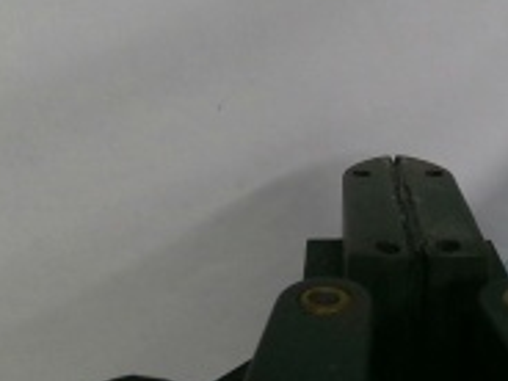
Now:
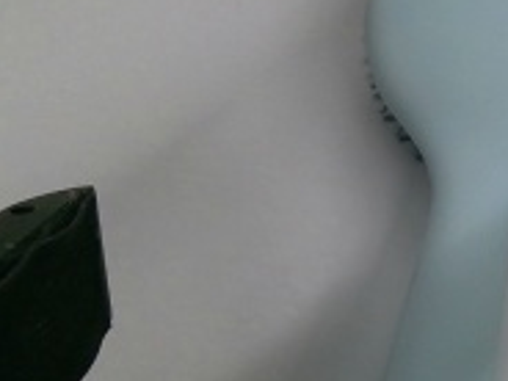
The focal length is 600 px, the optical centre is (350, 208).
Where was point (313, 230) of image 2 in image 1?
out of view
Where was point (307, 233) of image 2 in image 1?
out of view
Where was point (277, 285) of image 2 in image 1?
[496, 206]
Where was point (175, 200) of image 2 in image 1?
[376, 73]
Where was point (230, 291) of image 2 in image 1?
hidden
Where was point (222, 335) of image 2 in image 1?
hidden
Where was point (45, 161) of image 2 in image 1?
out of view
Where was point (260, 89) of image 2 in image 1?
out of view
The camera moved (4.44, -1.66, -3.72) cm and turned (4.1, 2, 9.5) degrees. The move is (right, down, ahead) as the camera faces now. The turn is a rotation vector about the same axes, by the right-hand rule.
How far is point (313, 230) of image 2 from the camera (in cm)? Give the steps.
Match in image 1: out of view, so can't triangulate
Estimated depth ≈ 16.2 cm
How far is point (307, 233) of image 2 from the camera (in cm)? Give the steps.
Match in image 1: out of view, so can't triangulate
Estimated depth ≈ 16.1 cm
